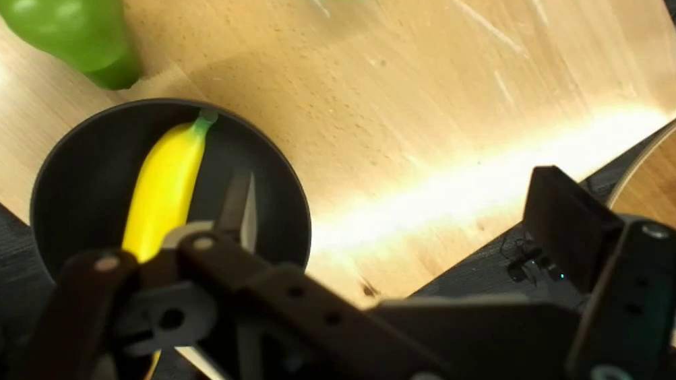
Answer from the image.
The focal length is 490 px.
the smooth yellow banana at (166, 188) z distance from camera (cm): 33
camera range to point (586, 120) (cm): 37
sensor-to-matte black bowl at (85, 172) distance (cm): 34
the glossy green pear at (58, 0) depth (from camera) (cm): 25
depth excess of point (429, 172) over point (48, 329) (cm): 29
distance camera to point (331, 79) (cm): 34
